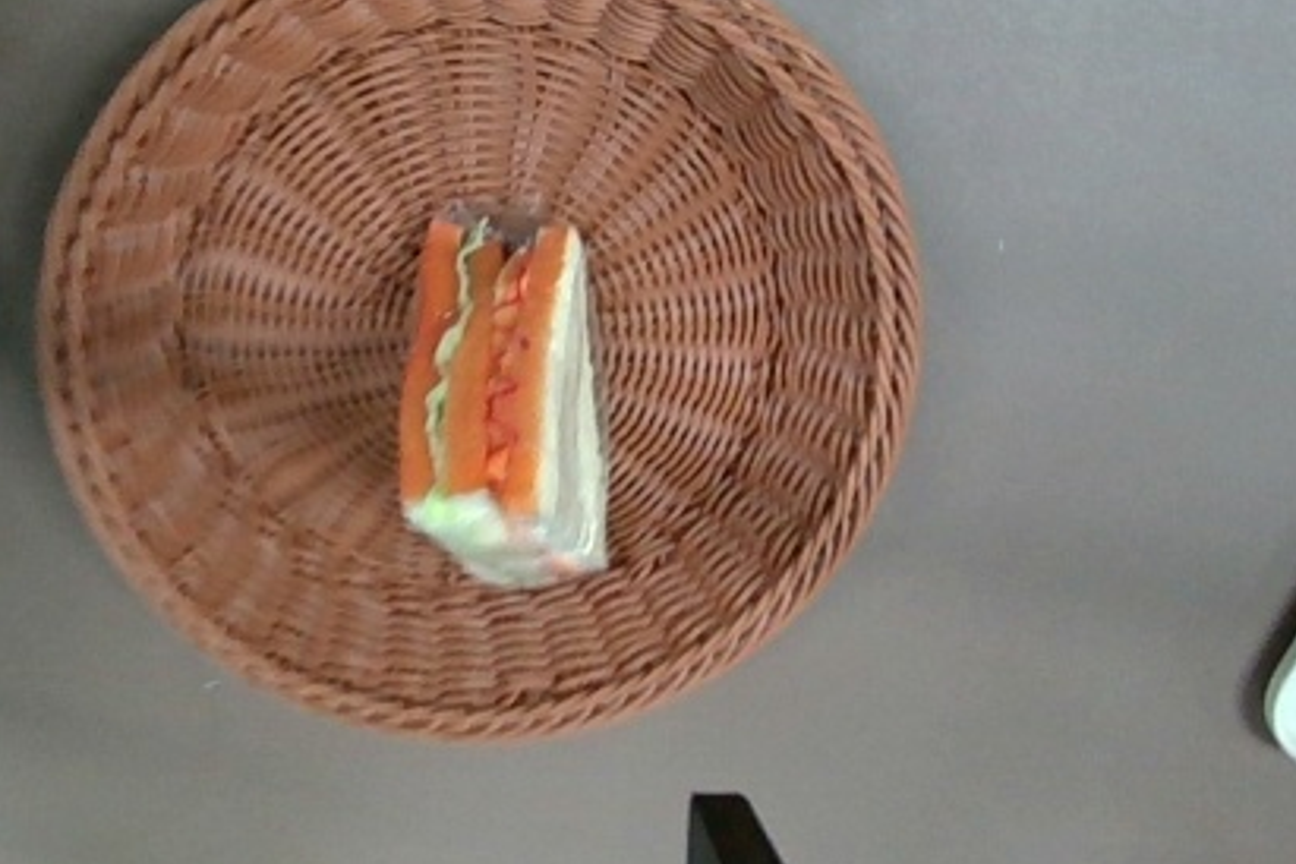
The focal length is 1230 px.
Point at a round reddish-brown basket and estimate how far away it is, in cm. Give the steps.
Pixel: (420, 58)
Opposite edges: (42, 321), (919, 321)
Size in the image = 919 - 42 = 877 px
True size ≈ 29.1 cm
Distance = focal length * true size / size in the image = 1230 * 29.1 / 877 = 40.8 cm
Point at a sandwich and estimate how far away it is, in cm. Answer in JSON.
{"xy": [506, 458], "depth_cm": 34.3}
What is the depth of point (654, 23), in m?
0.397
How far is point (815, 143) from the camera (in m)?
0.400
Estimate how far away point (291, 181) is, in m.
0.422
